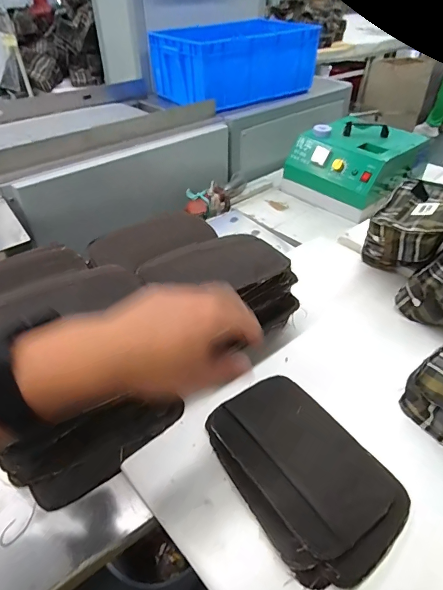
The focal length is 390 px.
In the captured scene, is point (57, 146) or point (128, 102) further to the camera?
point (128, 102)

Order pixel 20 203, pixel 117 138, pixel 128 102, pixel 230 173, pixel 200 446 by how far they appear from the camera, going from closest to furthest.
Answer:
1. pixel 200 446
2. pixel 20 203
3. pixel 117 138
4. pixel 230 173
5. pixel 128 102

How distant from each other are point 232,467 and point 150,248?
364mm

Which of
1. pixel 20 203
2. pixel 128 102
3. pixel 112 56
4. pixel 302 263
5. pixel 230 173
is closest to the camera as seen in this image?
pixel 302 263

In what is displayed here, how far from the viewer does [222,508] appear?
0.415 m

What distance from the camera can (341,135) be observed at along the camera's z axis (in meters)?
1.210

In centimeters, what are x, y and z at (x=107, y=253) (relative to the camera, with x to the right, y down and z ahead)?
(-18.5, -6.8, 62.9)

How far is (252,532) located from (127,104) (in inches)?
56.88

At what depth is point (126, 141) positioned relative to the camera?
1.045 m

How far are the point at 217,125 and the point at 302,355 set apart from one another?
0.851 m

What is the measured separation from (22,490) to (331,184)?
1.069 metres

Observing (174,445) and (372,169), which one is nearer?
(174,445)

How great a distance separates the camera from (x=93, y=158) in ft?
3.211

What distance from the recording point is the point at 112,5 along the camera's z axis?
4.842ft

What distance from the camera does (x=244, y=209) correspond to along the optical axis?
3.898 feet

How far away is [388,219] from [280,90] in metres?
0.951

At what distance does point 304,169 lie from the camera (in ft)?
4.012

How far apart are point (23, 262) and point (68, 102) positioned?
100.0cm

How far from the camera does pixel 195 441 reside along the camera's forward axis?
0.474 metres

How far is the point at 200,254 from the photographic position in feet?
1.784

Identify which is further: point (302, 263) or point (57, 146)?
point (57, 146)

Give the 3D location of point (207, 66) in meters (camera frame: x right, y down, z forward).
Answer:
(-0.044, -0.714, 1.213)

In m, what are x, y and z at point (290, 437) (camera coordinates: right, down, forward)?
(0.084, 0.173, 0.469)
